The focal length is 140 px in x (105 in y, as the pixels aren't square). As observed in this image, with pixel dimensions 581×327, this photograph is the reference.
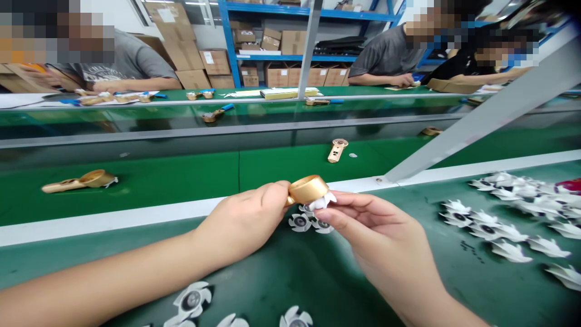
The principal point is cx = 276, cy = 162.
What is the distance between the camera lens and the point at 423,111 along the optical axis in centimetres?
166.5

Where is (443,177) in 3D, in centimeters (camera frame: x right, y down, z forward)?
(39.7, 4.9, 33.6)

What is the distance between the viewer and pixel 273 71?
5.842 feet

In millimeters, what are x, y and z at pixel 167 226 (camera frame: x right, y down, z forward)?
(-174, 134, 220)

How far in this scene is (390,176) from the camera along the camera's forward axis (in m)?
0.316

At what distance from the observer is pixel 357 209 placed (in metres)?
0.171

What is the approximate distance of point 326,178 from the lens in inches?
13.58

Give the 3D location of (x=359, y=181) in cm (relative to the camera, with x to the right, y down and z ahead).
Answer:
(18.3, 5.8, 31.8)

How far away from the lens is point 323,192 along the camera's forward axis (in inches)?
5.78

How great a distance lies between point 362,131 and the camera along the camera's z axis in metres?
1.562

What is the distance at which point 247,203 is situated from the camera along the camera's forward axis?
14.9 cm

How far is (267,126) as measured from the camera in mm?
908
